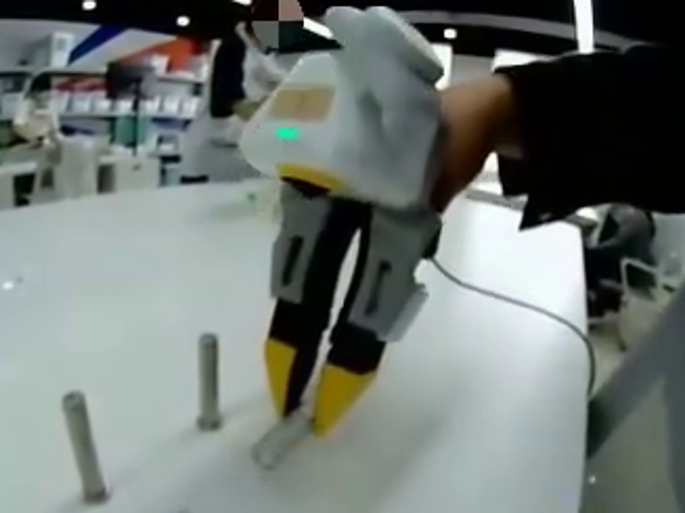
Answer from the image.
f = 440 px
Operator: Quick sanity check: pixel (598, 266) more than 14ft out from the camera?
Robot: No.
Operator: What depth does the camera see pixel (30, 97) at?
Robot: 11.4ft.
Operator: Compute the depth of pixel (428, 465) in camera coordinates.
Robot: 0.8ft.
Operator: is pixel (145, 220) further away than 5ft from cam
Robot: No.
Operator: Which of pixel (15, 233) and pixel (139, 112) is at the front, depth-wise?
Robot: Pixel (15, 233).
